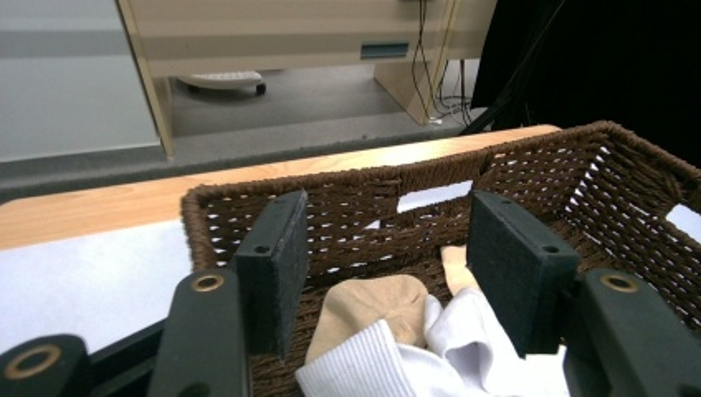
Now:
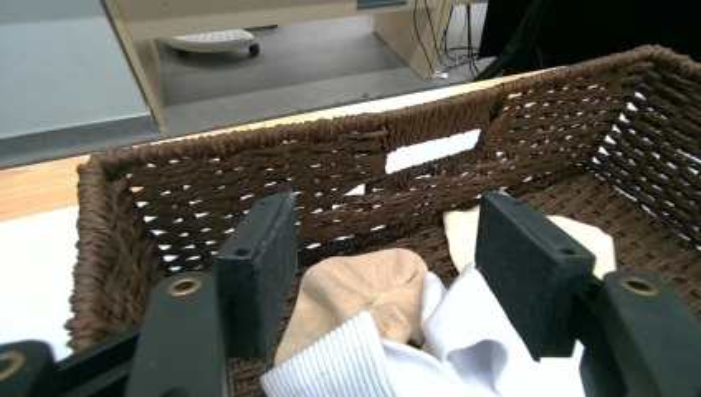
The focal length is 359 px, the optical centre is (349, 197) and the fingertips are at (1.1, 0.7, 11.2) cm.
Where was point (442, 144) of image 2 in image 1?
[442, 191]
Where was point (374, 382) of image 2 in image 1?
[390, 371]
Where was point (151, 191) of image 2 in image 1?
[222, 218]
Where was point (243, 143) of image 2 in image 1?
[296, 185]
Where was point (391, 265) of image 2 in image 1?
[398, 288]
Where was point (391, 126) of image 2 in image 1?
[404, 176]
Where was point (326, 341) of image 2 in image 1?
[349, 343]
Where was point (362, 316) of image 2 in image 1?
[380, 322]
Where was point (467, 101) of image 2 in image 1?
[462, 159]
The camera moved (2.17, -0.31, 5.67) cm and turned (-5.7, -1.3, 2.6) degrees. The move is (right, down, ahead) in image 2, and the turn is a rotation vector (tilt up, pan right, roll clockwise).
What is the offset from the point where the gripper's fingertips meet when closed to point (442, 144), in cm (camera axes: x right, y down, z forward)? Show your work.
Match in image 1: (442, 191)
Lens distortion: small
Corrected for the turn = (442, 191) rotated by (5.7, 1.3, -2.6) degrees = (450, 150)
Shift in x = 450 - 442 = 8 px, too small to triangulate
Depth by eye ~ 26.8 cm
Right of the camera = (x - centre x) * depth / focal length = (442 - 349) * 26.8 / 359 = 6.9 cm
Down from the camera = (y - centre y) * depth / focal length = (144 - 197) * 26.8 / 359 = -4.0 cm
From the fingertips = (right, down, depth) - fingertips = (6.9, -4.0, 26.8) - (1.1, 0.7, 11.2) = (5.8, -4.7, 15.6) cm
Between the fingers? no
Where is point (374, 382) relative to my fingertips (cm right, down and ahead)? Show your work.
Match in image 1: (390, 371)
Lens distortion: small
Corrected for the turn = (390, 371) rotated by (5.7, 1.3, -2.6) degrees = (403, 327)
Shift in y = 327 - 382 = -55 px
Pixels from centre = 327 - 197 = 130 px
Depth = (focal length * move down - pixels from centre * move ahead) / shift = (359 * (-0.31) - 130 * 5.67) / (-55) = (-111.29 - 737.1) / (-55) = -848.39 / (-55) = 15.4 cm
Right of the camera = (x - centre x) * depth / focal length = (374 - 349) * 15.4 / 359 = 1.1 cm
Down from the camera = (y - centre y) * depth / focal length = (382 - 197) * 15.4 / 359 = 7.9 cm
From the fingertips = (right, down, depth) - fingertips = (1.1, 7.9, 15.4) - (1.1, 0.7, 11.2) = (0.0, 7.2, 4.2) cm
Between the fingers? no
